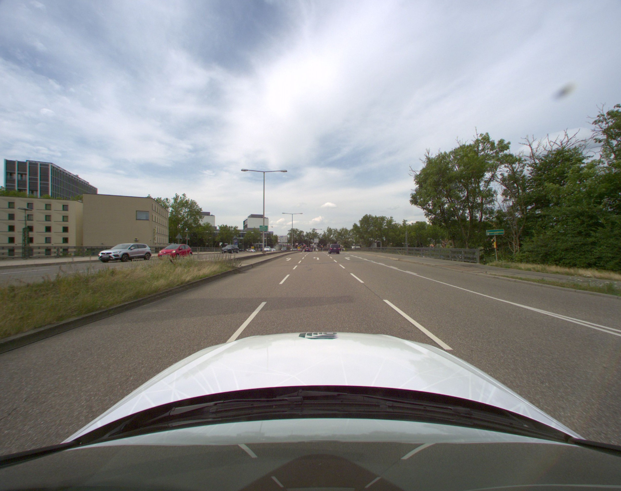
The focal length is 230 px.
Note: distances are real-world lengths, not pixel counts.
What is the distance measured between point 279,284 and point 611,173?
58.5 feet

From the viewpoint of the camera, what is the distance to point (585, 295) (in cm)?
799

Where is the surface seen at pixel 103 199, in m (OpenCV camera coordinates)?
(-48.91, -10.20, 53.88)

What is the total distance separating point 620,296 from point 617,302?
54.2 inches

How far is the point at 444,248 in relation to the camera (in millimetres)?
21601

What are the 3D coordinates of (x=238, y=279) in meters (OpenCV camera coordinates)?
(-3.61, 1.64, 10.99)

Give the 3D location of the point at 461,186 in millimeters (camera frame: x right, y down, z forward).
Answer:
(11044, -4307, 17483)

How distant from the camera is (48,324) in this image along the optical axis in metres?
4.21

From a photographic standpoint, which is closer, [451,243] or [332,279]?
[332,279]

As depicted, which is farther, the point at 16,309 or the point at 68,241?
the point at 68,241

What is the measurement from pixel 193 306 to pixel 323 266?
10.9m

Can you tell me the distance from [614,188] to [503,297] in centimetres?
1184

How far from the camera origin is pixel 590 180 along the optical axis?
12102 millimetres

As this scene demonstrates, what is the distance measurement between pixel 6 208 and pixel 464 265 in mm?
93100

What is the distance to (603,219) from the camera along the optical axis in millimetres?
11498

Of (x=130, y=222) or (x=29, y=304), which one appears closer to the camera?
(x=29, y=304)

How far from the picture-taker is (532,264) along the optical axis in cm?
1402

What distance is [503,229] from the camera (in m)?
17.9

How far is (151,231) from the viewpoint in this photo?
57.9m

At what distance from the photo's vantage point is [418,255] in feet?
88.8

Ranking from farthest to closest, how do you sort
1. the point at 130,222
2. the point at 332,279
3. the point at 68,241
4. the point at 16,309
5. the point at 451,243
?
the point at 68,241
the point at 130,222
the point at 451,243
the point at 332,279
the point at 16,309

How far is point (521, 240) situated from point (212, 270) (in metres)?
21.1

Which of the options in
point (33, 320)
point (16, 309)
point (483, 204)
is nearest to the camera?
point (33, 320)
